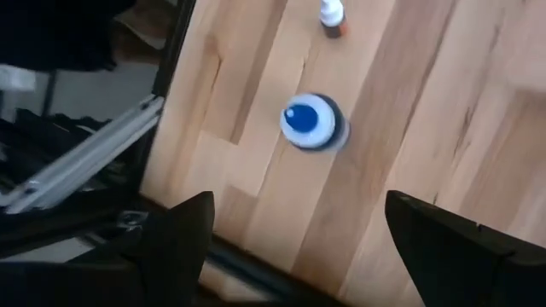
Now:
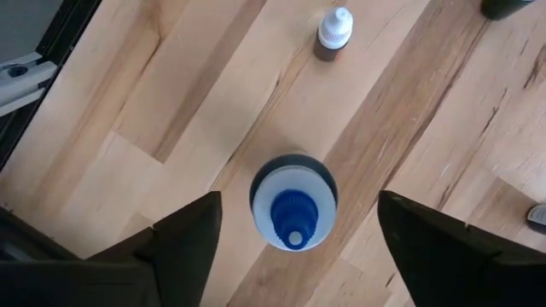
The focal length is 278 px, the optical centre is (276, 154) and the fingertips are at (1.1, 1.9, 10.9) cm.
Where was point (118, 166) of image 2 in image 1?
[209, 154]
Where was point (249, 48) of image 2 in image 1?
[279, 47]
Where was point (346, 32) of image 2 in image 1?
[338, 9]
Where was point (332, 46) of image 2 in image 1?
[332, 24]
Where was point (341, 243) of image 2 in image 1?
[383, 176]
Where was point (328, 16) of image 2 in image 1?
[321, 4]
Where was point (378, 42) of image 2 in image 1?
[373, 9]
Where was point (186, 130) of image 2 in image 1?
[248, 116]
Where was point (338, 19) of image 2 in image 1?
[325, 2]
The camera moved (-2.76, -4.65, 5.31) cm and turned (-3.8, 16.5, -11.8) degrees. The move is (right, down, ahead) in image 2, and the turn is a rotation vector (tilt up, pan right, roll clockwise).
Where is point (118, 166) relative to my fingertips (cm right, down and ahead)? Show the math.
In image 1: (209, 154)
Lens distortion: small
Corrected for the turn = (209, 154) rotated by (3.8, -16.5, 11.8) degrees = (119, 110)
Disparity in y = 110 - 166 = -56 px
Pixels from centre = 110 - 154 = -44 px
Depth = (focal length * move down - pixels from centre * move ahead) / disparity = (278 * (-4.65) - (-44) * 5.31) / (-56) = (-1292.7 - (-233.64)) / (-56) = -1059.06 / (-56) = 18.9 cm
Right of the camera ≈ -10.9 cm
Down from the camera ≈ 0.8 cm
From the fingertips = (right, down, depth) - fingertips = (-10.9, 0.8, 18.9) - (1.1, 1.9, 10.9) = (-12.0, -1.1, 8.0) cm
Between the fingers? no
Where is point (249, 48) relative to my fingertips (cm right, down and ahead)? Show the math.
In image 1: (279, 47)
Lens distortion: small
Corrected for the turn = (279, 47) rotated by (3.8, -16.5, 11.8) degrees = (222, 16)
Disparity in y = 16 - 48 = -32 px
Pixels from centre = 16 - 154 = -138 px
Depth = (focal length * move down - pixels from centre * move ahead) / disparity = (278 * (-4.65) - (-138) * 5.31) / (-32) = (-1292.7 - (-732.78)) / (-32) = -559.92 / (-32) = 17.5 cm
Right of the camera = (x - centre x) * depth / focal length = (249 - 276) * 17.5 / 278 = -1.7 cm
Down from the camera = (y - centre y) * depth / focal length = (48 - 154) * 17.5 / 278 = -6.7 cm
From the fingertips = (right, down, depth) - fingertips = (-1.7, -6.7, 17.5) - (1.1, 1.9, 10.9) = (-2.8, -8.6, 6.6) cm
Between the fingers? no
